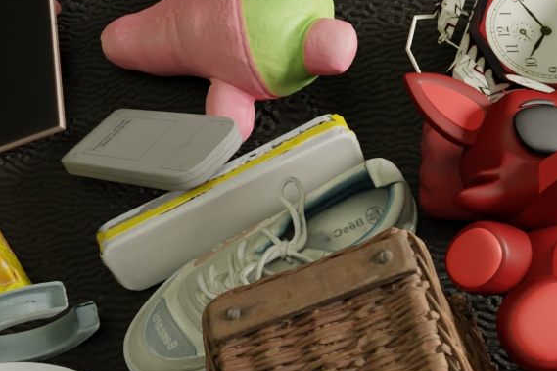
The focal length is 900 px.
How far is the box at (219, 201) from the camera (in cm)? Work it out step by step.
Endpoints: (103, 264), (357, 137)
Real size ≈ 21.3 cm
Size in pixels = √((357 − 103)² + (264 − 137)²) = 284 px
Depth = focal length × real size ÷ size in pixels = 900 × 21.3 ÷ 284 = 67.5 cm
